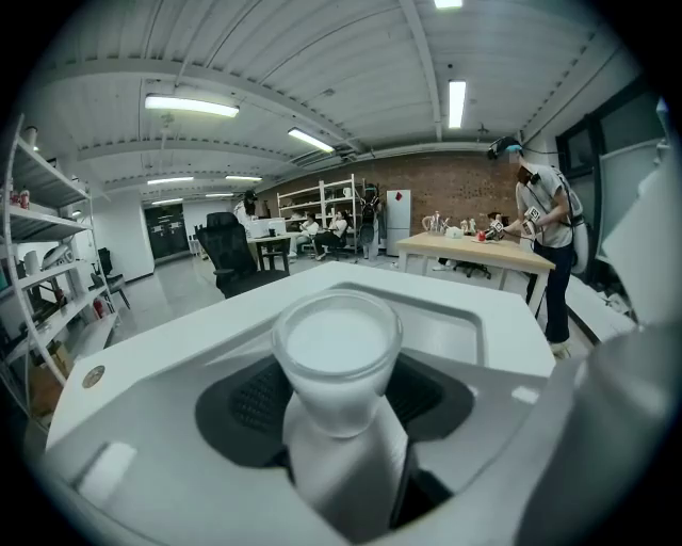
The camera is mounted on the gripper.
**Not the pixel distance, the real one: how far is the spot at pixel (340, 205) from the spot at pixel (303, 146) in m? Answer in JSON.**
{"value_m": 1.76}

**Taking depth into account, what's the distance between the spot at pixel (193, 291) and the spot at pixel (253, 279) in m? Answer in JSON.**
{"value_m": 2.08}

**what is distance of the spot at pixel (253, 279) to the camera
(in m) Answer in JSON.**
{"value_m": 1.33}

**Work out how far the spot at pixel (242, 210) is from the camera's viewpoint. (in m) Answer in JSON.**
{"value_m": 2.19}

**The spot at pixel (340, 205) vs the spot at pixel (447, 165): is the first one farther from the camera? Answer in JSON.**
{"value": true}

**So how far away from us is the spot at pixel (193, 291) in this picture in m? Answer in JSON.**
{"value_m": 2.26}

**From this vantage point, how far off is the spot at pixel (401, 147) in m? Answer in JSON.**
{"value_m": 2.82}

